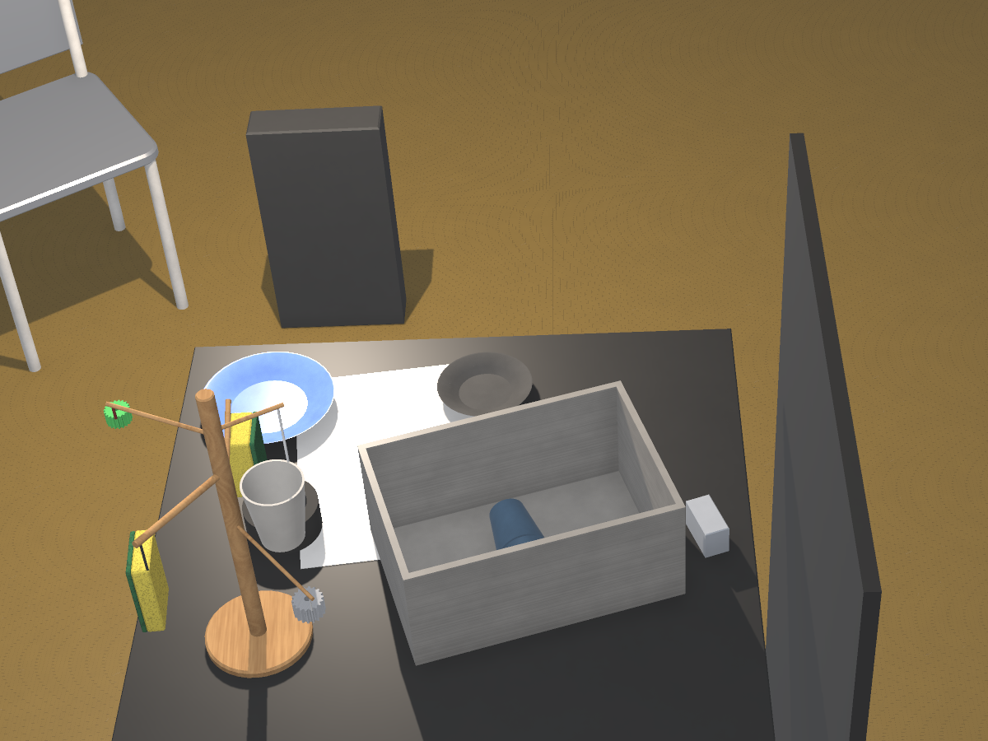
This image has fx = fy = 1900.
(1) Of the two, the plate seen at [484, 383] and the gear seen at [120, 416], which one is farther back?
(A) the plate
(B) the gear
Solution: A
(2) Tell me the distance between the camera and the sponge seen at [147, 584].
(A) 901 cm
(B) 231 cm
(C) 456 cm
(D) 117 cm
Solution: B
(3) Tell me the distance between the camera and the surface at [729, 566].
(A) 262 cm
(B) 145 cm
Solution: A
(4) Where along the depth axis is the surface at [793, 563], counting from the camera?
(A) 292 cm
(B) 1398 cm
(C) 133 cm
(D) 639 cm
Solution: A
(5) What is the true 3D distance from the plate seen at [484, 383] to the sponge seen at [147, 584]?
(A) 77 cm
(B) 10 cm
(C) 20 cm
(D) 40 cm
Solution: A
